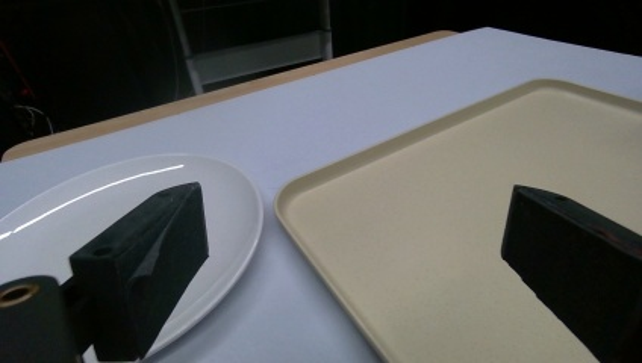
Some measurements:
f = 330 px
the tray located at (453, 189) z distance from camera:
0.26 m
proximity winner point (271, 321) vs the plate located at (112, 197):
Point (271, 321)
point (461, 114) vs point (571, 259) nearer:
Point (571, 259)
camera depth of point (96, 65):
1.39 m
point (214, 52) depth value:
1.61 m
